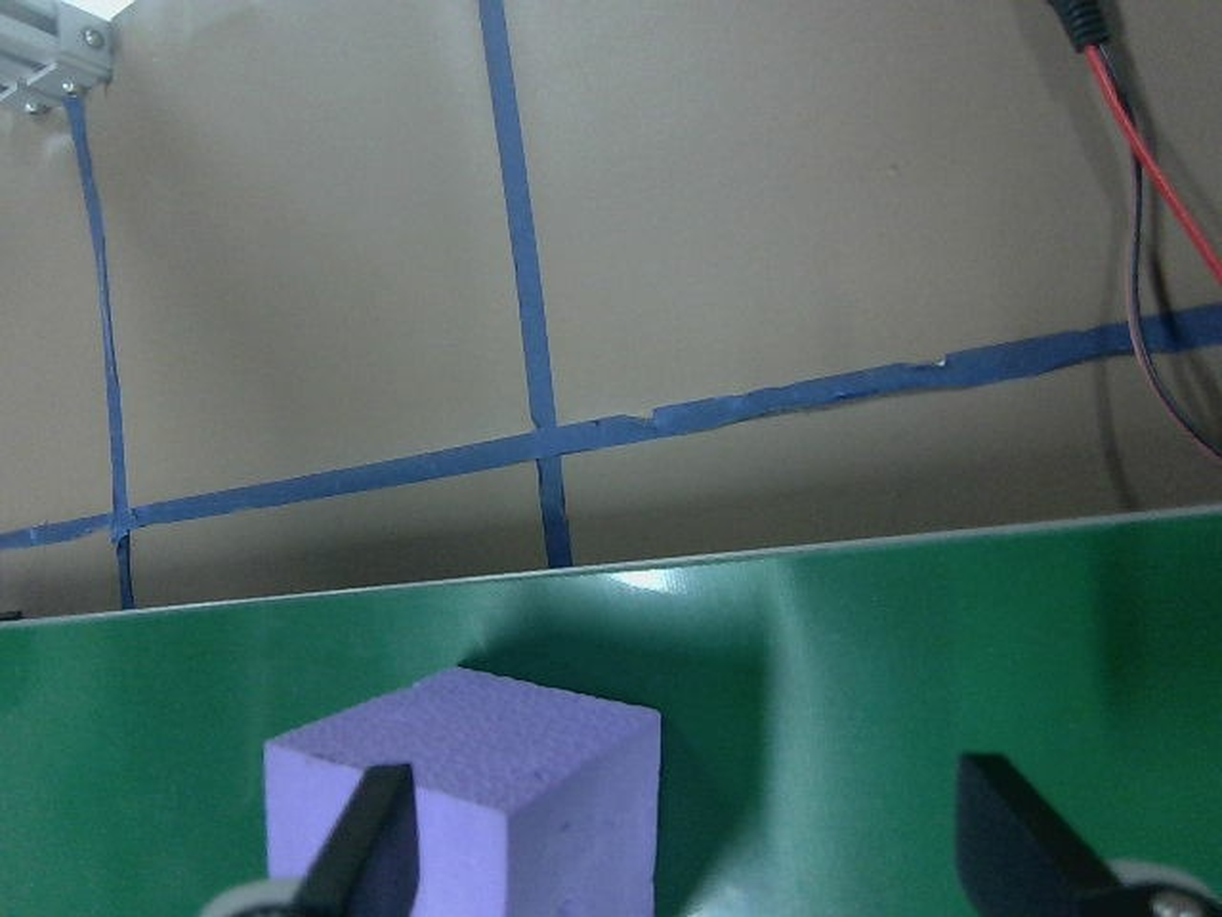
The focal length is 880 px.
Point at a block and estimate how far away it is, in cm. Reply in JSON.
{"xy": [537, 778], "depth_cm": 17.8}
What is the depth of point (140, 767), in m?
0.30
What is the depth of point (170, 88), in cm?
40.8
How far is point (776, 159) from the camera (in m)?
0.27
